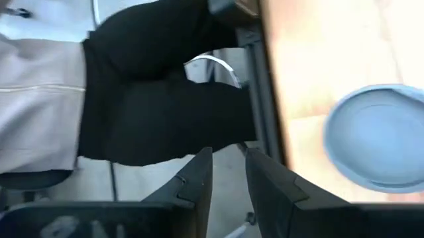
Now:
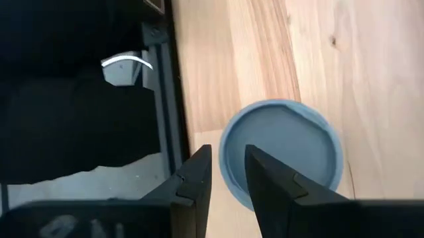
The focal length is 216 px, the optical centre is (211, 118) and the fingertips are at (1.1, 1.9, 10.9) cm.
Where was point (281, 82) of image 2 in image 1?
[381, 68]
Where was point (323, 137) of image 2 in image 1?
out of view
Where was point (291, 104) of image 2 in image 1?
[398, 87]
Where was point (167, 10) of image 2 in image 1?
[259, 12]
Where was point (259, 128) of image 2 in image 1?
[363, 113]
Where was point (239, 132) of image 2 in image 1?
[342, 116]
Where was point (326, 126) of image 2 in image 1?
out of view
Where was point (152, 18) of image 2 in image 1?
[245, 21]
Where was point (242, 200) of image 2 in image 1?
[353, 178]
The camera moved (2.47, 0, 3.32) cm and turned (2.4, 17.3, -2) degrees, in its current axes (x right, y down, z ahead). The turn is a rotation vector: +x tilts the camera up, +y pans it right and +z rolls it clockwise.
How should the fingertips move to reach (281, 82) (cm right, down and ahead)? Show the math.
Same point in image 1: (381, 68)
Lens distortion: small, but there's too little parallax to triangulate reliably
Depth by eye ~ 16.8 cm
Right of the camera = (x - centre x) * depth / focal length = (281 - 211) * 16.8 / 216 = 5.4 cm
Down from the camera = (y - centre y) * depth / focal length = (82 - 118) * 16.8 / 216 = -2.8 cm
Offset = (right, down, depth) - fingertips = (5.4, -2.8, 16.8) - (1.1, 1.9, 10.9) = (4.3, -4.7, 5.9) cm
Between the fingers? no
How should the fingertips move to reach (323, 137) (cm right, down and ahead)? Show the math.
Same point in image 1: out of view, so can't triangulate
Depth by eye ~ 10.7 cm
Right of the camera = (x - centre x) * depth / focal length = (323 - 211) * 10.7 / 216 = 5.5 cm
Down from the camera = (y - centre y) * depth / focal length = (137 - 118) * 10.7 / 216 = 0.9 cm
Offset = (right, down, depth) - fingertips = (5.5, 0.9, 10.7) - (1.1, 1.9, 10.9) = (4.4, -1.0, -0.2) cm
Between the fingers? maybe
